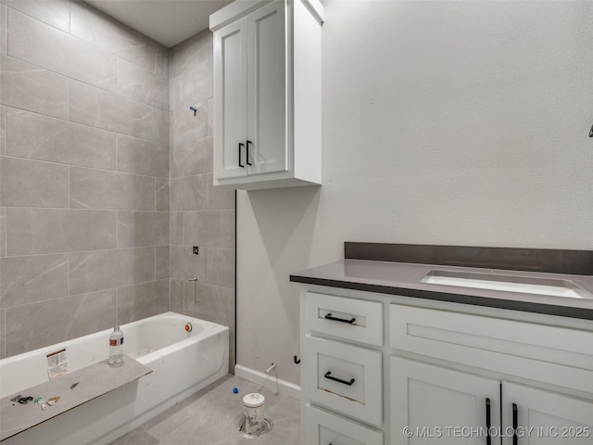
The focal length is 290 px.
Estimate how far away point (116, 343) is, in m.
1.696
